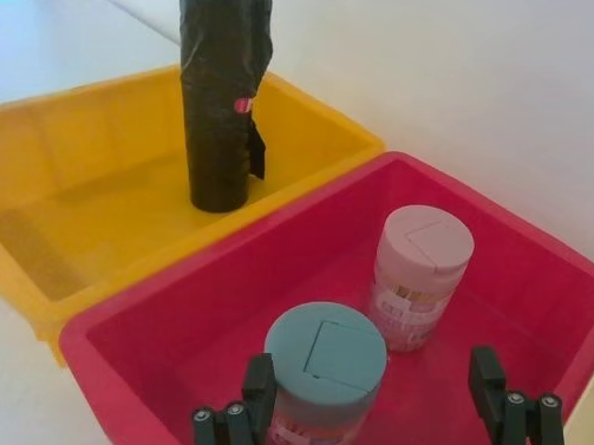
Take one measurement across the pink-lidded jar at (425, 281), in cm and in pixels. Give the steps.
True size ≈ 4.5 cm
Endpoints: (375, 262), (453, 293)
Size in the image = sqrt((453 - 375)^2 + (293 - 262)^2) = 84 px
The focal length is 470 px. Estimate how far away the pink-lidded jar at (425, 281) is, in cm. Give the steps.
Distance = focal length * true size / size in the image = 470 * 4.5 / 84 = 25.2 cm
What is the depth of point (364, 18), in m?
0.373
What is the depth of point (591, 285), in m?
0.270
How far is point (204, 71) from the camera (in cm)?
27.1
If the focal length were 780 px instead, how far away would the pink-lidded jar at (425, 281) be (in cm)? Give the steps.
Distance = focal length * true size / size in the image = 780 * 4.5 / 84 = 41.8 cm
